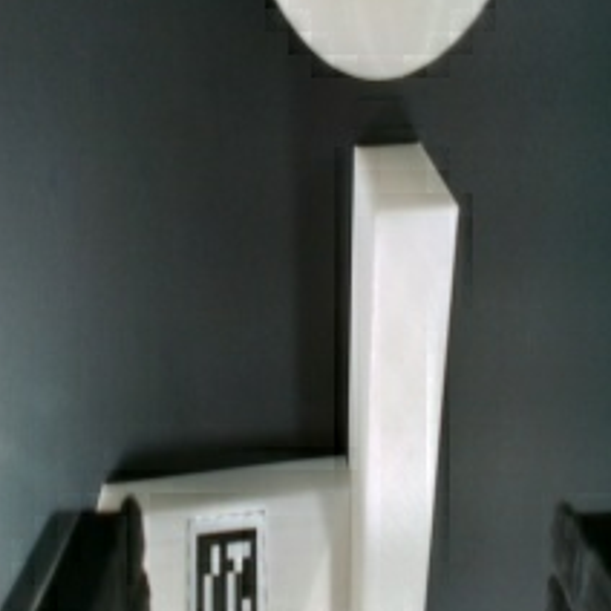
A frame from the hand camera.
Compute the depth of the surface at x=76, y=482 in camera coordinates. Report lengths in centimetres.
About 15.9 cm.
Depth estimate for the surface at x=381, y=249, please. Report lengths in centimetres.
Maybe 11.1 cm.
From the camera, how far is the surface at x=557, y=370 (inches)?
It's roughly 6.5 in from the lens.
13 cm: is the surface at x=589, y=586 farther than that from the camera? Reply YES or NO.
NO.
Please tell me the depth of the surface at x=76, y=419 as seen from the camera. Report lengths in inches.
Depth: 6.0 in.
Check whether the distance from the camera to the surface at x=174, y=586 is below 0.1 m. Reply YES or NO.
NO.
